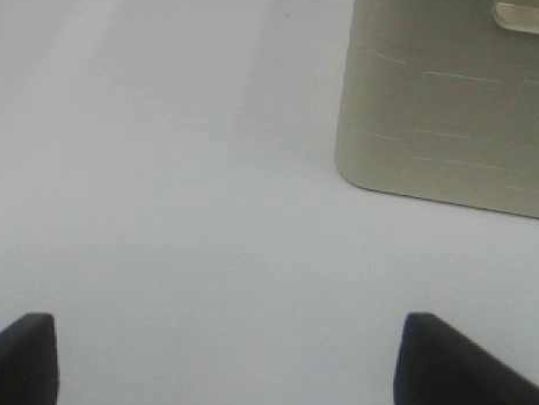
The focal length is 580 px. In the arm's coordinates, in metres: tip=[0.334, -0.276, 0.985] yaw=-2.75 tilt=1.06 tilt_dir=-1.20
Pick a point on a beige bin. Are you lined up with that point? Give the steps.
Beige bin: pixel (471, 102)
Going straight down, the gripper lands: below the picture
Offset right in the picture ≈ 0.164 m
Offset up in the picture ≈ 0.233 m
Picture right, in the arm's axes = (cos(yaw), sin(yaw)) = (cos(-2.75), sin(-2.75)) = (-0.924, -0.382)
Picture up, in the arm's axes = (-sin(yaw), cos(yaw)) = (0.382, -0.924)
Move = offset right · picture right + offset up · picture up = 0.164 · (-0.924, -0.382) + 0.233 · (0.382, -0.924) = (-0.063, -0.278) m
Goal = tip + move = (0.334, -0.276) + (-0.063, -0.278) = (0.271, -0.554) m
Distance to move = √((-0.063)² + (-0.278)²) = 0.285 m
Lined up (within 0.02 m)? 0.285 ≥ 0.02, so no
